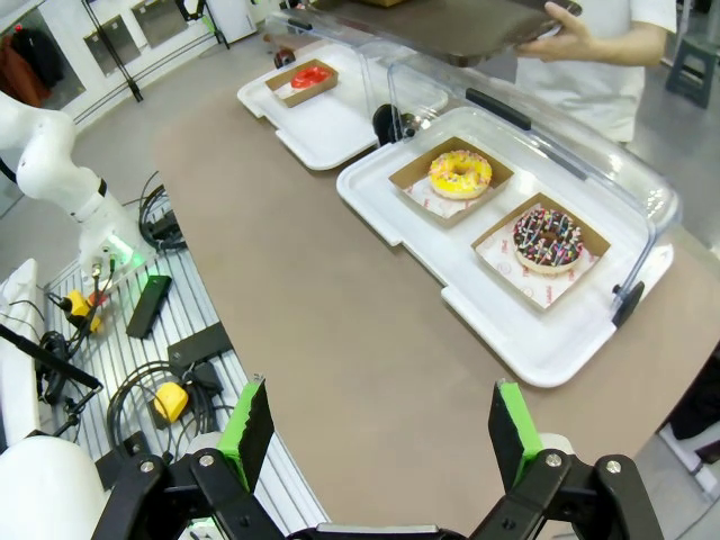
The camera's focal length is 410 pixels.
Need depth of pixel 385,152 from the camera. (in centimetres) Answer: The depth is 65.1 centimetres.
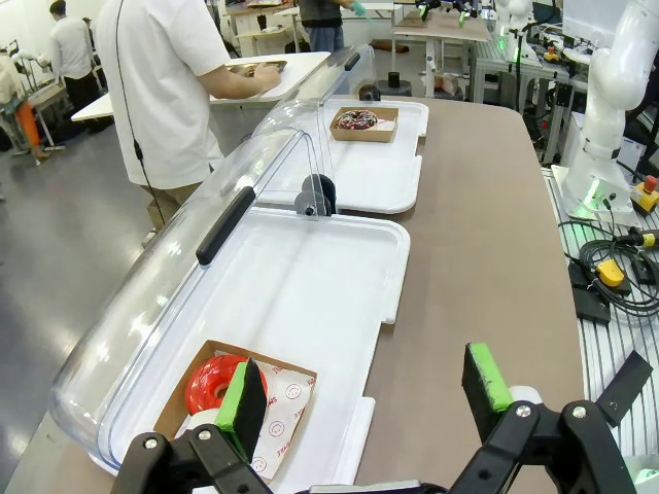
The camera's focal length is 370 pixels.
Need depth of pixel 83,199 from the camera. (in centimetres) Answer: The depth is 246.6 centimetres.
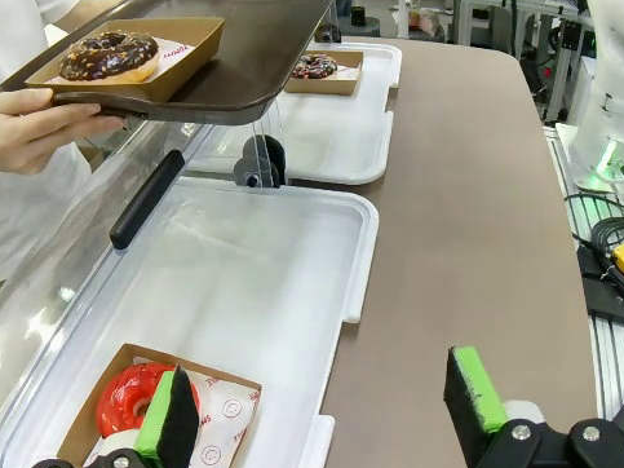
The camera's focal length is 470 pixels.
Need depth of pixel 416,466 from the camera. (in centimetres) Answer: The depth is 35.3 centimetres.
